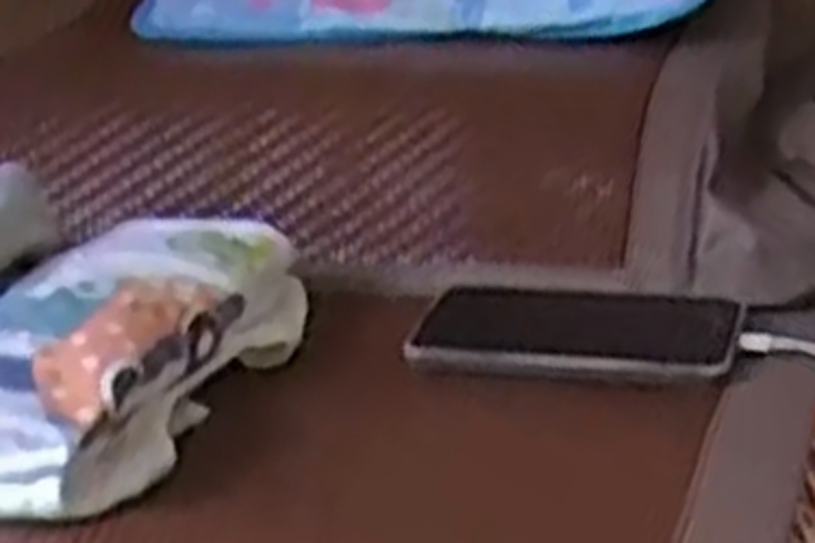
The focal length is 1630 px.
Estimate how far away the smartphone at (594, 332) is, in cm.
81.5
